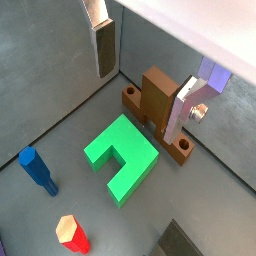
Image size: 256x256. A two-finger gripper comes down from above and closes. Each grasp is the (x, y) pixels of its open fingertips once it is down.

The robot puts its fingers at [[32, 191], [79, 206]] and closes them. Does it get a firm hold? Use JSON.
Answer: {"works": false, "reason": "misses"}

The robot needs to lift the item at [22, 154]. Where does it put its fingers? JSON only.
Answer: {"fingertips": [[23, 184], [49, 155]]}

